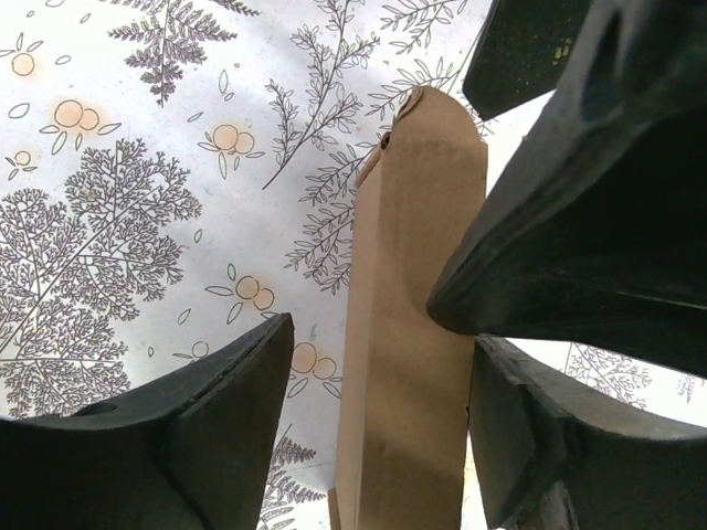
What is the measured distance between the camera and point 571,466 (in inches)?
2.44

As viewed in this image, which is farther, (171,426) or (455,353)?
(455,353)

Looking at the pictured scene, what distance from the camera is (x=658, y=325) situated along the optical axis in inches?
2.97

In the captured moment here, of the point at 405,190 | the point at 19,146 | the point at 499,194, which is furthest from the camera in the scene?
the point at 19,146

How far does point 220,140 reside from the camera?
193 mm

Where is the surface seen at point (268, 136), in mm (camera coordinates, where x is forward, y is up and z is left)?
(194, 52, 34)

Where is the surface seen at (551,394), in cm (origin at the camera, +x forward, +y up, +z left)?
(8.4, -2.4, -3.6)

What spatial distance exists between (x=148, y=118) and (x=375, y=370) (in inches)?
5.61

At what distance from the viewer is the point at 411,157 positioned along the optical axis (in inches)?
4.37

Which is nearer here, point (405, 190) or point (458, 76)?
point (405, 190)

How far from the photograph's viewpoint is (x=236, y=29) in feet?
0.629

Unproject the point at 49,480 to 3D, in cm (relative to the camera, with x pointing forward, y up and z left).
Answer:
(5.0, -2.2, 3.1)

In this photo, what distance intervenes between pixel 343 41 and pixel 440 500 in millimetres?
171

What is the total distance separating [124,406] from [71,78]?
16.2 centimetres

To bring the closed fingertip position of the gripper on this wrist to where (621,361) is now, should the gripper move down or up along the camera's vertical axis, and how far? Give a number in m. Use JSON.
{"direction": "down", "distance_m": 0.023}

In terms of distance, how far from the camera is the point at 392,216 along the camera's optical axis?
112mm

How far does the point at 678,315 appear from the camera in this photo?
7.2cm

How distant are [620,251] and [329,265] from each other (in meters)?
0.141

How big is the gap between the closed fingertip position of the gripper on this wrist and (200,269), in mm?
83

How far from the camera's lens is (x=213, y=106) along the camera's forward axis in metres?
0.192

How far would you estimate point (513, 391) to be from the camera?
0.089 m

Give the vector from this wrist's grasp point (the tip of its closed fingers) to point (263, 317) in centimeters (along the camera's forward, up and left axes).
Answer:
(4.8, -0.1, 4.2)

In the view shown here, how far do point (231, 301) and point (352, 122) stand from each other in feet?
0.291

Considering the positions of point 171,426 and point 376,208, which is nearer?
point 171,426

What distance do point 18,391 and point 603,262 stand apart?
21.6 cm

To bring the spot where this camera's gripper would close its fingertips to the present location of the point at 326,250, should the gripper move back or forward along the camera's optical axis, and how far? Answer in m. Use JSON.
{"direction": "forward", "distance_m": 0.048}

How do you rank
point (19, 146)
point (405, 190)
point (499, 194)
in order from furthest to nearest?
1. point (19, 146)
2. point (405, 190)
3. point (499, 194)
